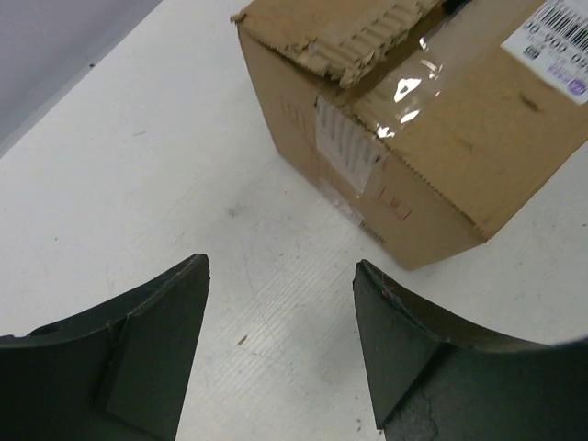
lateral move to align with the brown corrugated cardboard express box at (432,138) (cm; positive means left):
-7.1
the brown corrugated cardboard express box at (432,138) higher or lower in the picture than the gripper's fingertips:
higher
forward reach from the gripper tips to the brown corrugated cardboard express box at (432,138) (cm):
6.0
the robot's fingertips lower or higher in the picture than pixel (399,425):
higher
